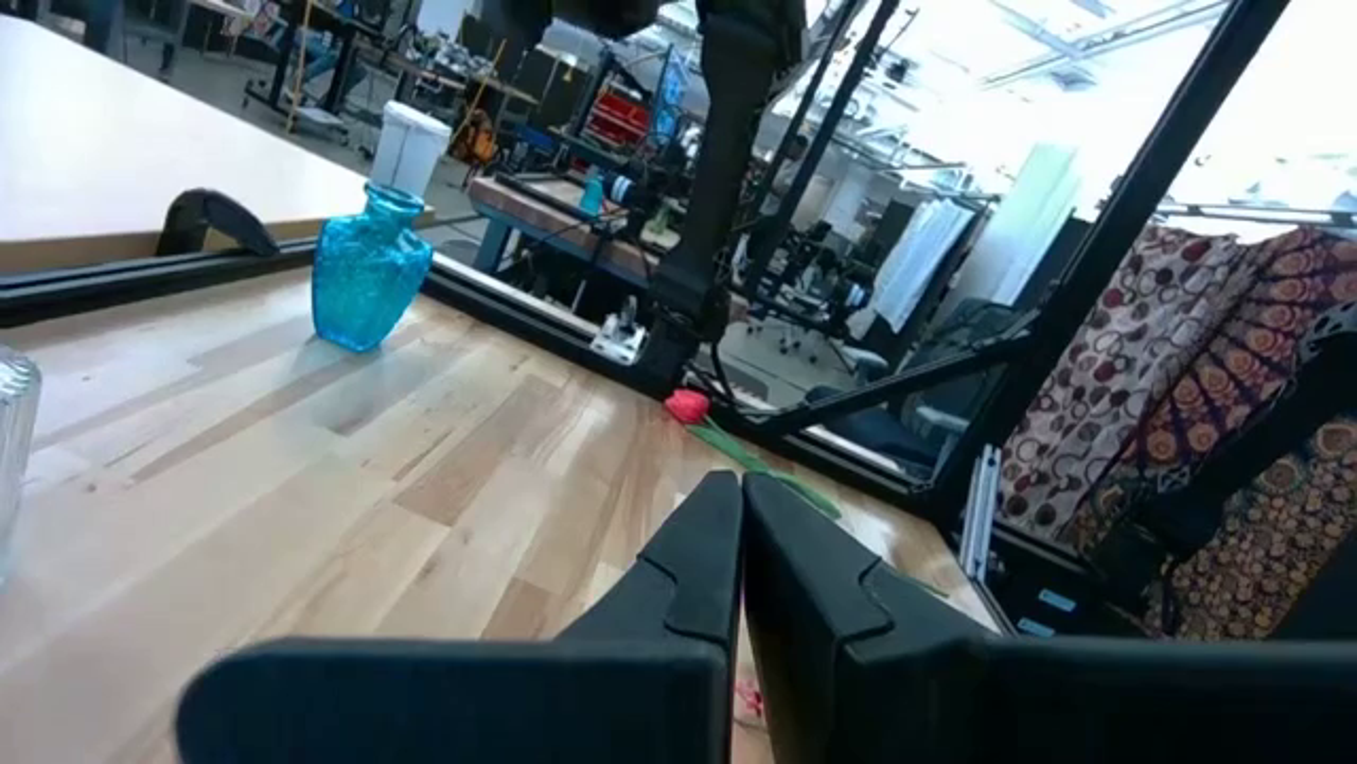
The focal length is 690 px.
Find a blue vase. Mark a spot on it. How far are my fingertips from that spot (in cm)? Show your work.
Where the fingertips would meet: at (746, 507), depth ~ 11.0 cm
Blue vase: at (374, 257), depth ~ 52.5 cm
Forward = object depth - fingertip depth = 52.5 - 11.0 = 41.5 cm
Right of the fingertips ~ -24.7 cm
Down from the fingertips ~ -11.9 cm
Distance = sqrt(forward**2 + right**2 + down**2) = sqrt(41.5**2 + (-24.7)**2 + (-11.9)**2) = 49.7 cm
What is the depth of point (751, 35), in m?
0.550
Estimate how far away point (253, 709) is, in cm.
3.4
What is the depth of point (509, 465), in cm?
49.6
